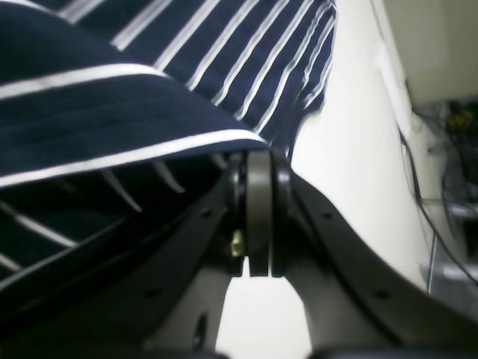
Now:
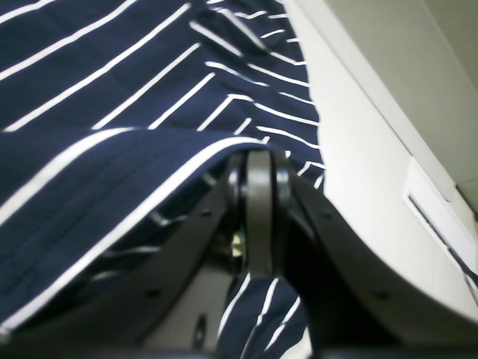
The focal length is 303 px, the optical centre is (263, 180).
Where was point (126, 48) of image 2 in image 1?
out of view
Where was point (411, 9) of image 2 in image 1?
out of view
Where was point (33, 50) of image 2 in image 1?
out of view
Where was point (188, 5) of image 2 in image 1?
out of view
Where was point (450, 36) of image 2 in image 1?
out of view
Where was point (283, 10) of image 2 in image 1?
out of view
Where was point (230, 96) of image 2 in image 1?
out of view
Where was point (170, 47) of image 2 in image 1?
out of view
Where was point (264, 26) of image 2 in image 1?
out of view
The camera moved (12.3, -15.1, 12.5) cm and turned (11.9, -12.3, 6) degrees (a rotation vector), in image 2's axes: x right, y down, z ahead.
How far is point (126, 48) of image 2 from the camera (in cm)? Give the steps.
In image 1: out of view, so can't triangulate
Depth: about 22.4 cm
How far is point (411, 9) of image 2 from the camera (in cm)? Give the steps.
In image 1: out of view, so can't triangulate
Depth: about 40.1 cm
